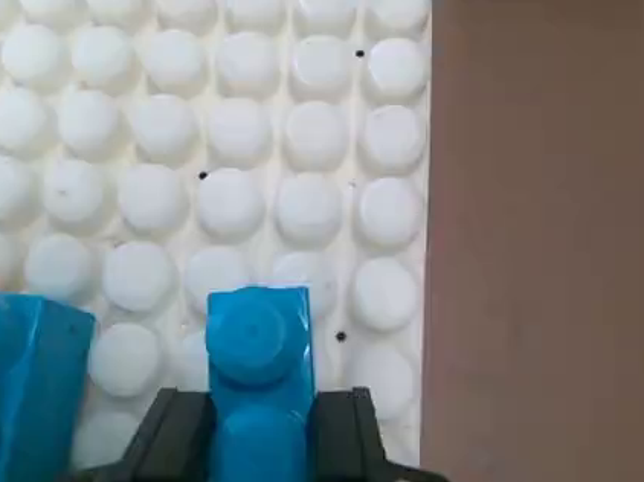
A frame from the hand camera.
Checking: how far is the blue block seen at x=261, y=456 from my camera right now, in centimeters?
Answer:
12.7 cm
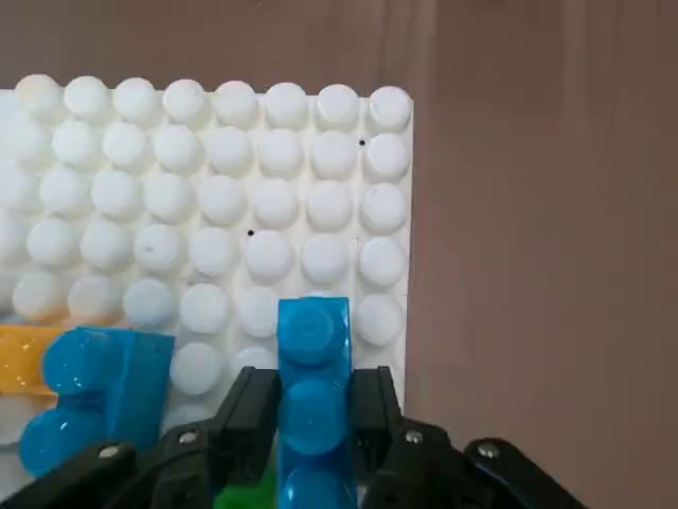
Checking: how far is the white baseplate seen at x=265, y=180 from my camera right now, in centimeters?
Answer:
23.6 cm
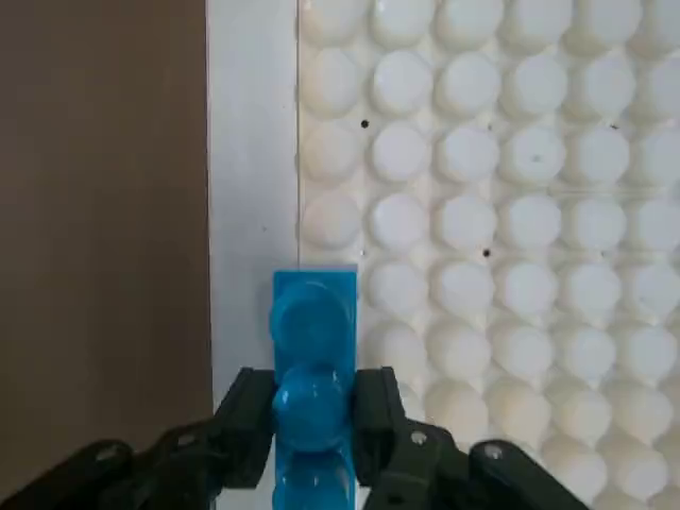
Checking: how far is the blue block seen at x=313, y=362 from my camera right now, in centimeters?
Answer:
12.8 cm
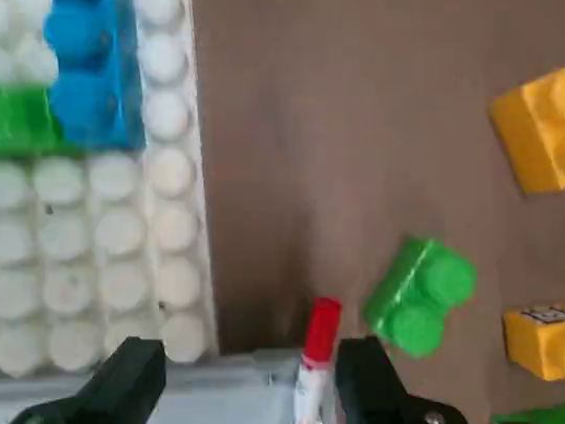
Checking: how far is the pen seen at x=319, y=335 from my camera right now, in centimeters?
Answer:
21.2 cm
